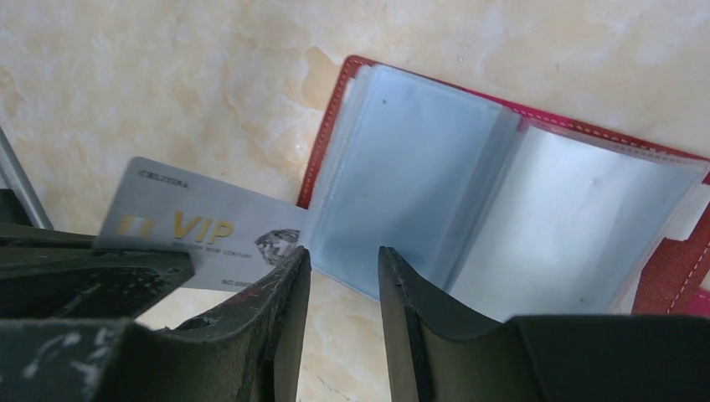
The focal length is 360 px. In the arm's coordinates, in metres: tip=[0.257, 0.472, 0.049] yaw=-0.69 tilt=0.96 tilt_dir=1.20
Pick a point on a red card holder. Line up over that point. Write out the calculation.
Red card holder: pixel (674, 272)
Where the gripper would land: (357, 250)
Gap right in the picture ~ 0.117 m
Gap up in the picture ~ -0.003 m
Picture right, in the arm's axes = (cos(yaw), sin(yaw)) = (cos(-0.69), sin(-0.69)) = (0.771, -0.637)
Picture up, in the arm's axes = (-sin(yaw), cos(yaw)) = (0.637, 0.771)
Move = gap right * picture right + gap up * picture up = 0.117 * (0.771, -0.637) + (-0.003) * (0.637, 0.771) = (0.088, -0.077) m
Goal = tip + move = (0.257, 0.472) + (0.088, -0.077) = (0.345, 0.395) m
Length of the move = sqrt(0.088**2 + (-0.077)**2) = 0.117 m
Lined up before the move (within 0.02 m)? 0.117 >= 0.02, so no
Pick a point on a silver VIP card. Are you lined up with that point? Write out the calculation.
Silver VIP card: pixel (178, 211)
Where the gripper would land: (357, 250)
Gap right in the picture ~ -0.061 m
Gap up in the picture ~ 0.017 m
Picture right, in the arm's axes = (cos(yaw), sin(yaw)) = (cos(-0.69), sin(-0.69)) = (0.771, -0.637)
Picture up, in the arm's axes = (-sin(yaw), cos(yaw)) = (0.637, 0.771)
Move = gap right * picture right + gap up * picture up = -0.061 * (0.771, -0.637) + 0.017 * (0.637, 0.771) = (-0.036, 0.052) m
Goal = tip + move = (0.257, 0.472) + (-0.036, 0.052) = (0.221, 0.524) m
Length of the move = sqrt((-0.036)**2 + 0.052**2) = 0.063 m
Lined up (within 0.02 m)? 0.063 >= 0.02, so no
